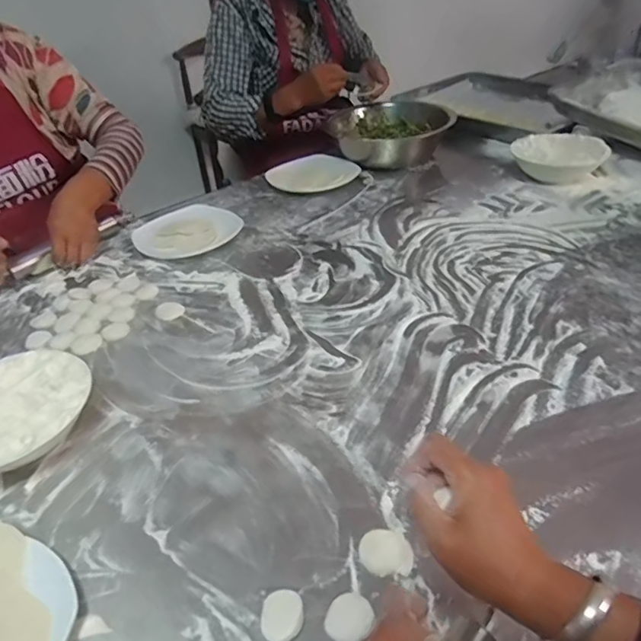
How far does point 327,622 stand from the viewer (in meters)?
0.409

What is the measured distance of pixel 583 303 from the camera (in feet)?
2.351

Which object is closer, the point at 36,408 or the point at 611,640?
the point at 611,640

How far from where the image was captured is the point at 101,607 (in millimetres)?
438

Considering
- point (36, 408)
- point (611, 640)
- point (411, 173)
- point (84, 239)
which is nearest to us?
point (611, 640)

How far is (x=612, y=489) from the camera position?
490 millimetres

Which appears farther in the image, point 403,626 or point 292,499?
point 292,499

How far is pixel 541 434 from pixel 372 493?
0.190 metres

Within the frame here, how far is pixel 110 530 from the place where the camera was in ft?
1.625

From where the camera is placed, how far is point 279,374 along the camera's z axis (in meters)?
0.651

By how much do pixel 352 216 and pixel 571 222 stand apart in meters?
0.378

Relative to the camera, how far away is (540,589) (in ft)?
1.053

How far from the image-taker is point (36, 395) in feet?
1.868

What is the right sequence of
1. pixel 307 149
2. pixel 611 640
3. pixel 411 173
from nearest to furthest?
pixel 611 640 → pixel 411 173 → pixel 307 149

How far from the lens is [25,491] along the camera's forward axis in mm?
544

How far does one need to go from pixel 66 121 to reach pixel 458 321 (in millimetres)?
880

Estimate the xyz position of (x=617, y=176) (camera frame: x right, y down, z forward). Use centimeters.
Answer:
(59.3, -28.8, 105.7)

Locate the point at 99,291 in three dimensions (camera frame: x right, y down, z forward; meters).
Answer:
(-0.349, -0.045, 0.836)

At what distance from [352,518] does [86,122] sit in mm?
966

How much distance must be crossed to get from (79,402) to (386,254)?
511 mm

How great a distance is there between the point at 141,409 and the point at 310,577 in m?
0.289

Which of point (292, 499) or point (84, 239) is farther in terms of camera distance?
point (84, 239)

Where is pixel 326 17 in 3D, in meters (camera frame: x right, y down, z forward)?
(0.017, -0.792, 1.385)
